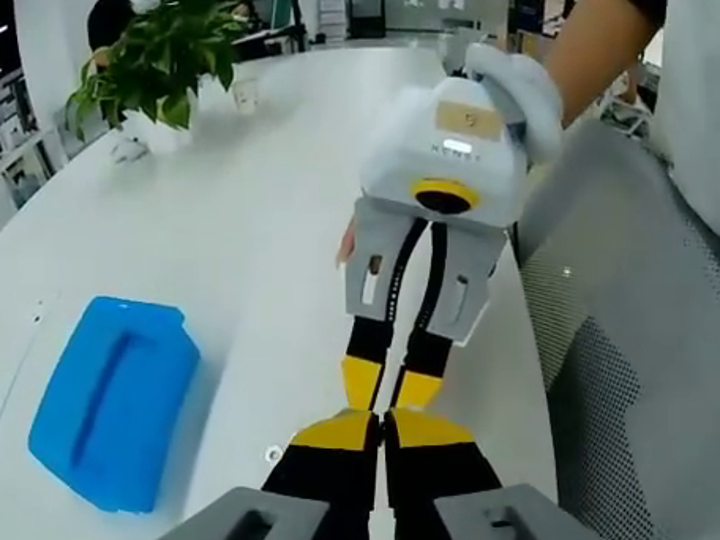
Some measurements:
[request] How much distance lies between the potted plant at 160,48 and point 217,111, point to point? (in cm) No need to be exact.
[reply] ~40 centimetres
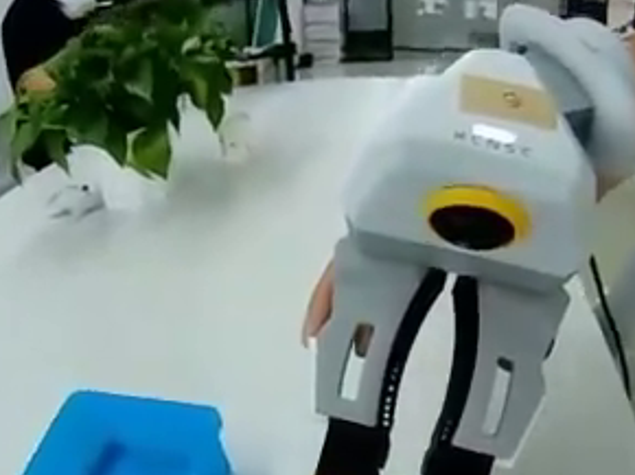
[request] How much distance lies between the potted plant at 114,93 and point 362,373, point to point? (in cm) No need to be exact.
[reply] ~56 centimetres
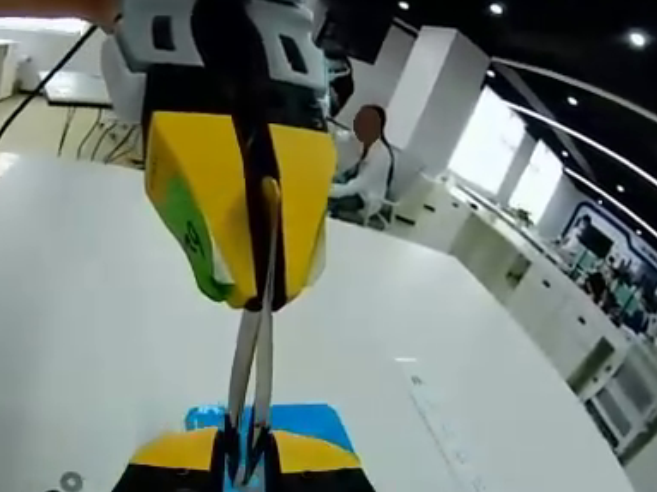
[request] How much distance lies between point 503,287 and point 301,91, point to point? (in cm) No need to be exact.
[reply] ~367 centimetres
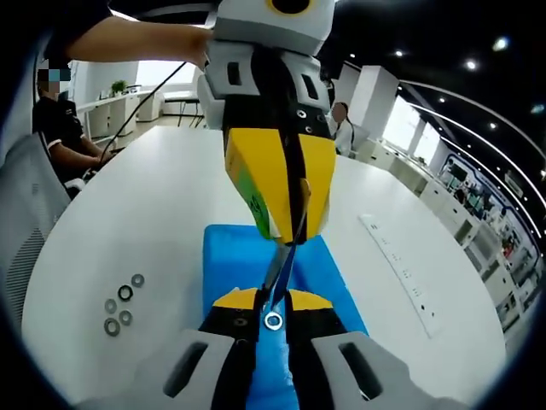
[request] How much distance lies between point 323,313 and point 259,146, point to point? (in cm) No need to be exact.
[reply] ~8 centimetres
